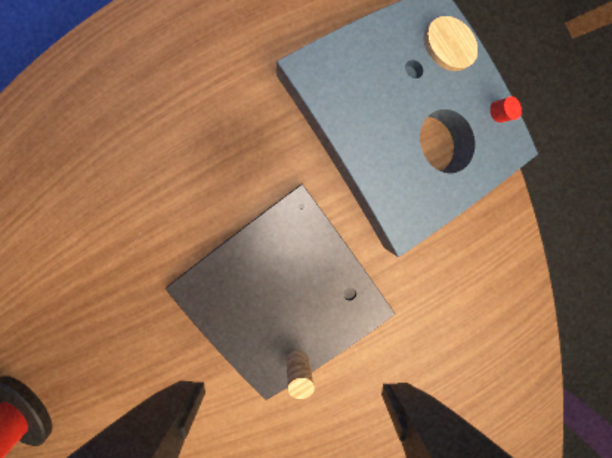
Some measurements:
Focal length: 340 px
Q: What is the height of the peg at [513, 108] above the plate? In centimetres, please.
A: 1.9
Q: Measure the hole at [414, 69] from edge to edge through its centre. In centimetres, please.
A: 1.4
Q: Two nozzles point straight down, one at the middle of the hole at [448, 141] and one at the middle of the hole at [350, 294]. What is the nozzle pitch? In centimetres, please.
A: 13.2
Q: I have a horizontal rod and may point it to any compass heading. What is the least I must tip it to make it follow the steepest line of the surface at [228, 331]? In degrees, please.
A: 0
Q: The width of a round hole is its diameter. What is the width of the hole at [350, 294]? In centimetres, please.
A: 1.0
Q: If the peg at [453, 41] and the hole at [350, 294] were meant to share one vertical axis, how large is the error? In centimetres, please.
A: 20.1
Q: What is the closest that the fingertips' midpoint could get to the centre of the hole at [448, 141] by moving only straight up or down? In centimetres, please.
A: 16.5
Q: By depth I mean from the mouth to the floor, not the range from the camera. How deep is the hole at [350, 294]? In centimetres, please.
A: 0.4
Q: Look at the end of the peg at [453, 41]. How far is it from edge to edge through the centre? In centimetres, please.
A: 4.2
